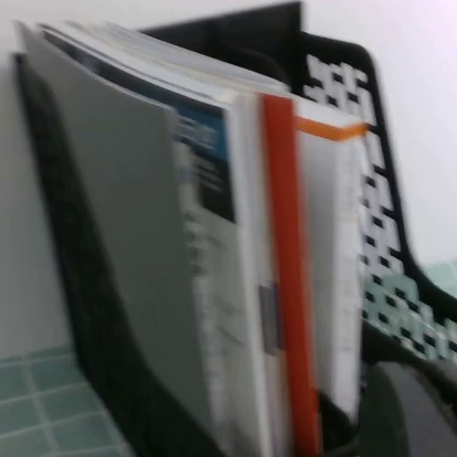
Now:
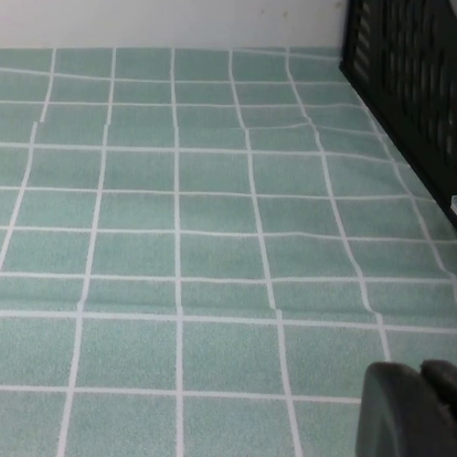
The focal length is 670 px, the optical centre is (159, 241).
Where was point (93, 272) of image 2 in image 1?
out of view
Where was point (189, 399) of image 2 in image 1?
out of view
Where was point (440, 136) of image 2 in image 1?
out of view
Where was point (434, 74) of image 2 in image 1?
[146, 408]
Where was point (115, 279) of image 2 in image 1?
out of view
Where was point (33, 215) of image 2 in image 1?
out of view
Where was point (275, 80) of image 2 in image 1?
[18, 394]
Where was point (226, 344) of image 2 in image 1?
out of view
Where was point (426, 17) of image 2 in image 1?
[129, 357]
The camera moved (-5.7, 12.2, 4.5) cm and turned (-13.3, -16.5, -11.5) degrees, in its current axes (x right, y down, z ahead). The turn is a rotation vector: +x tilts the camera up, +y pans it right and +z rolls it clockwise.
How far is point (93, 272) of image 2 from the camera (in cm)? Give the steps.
Match in image 1: out of view, so can't triangulate
Depth ≈ 37.7 cm
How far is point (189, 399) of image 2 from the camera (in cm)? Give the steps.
Match in image 1: out of view, so can't triangulate
Depth ≈ 30.9 cm
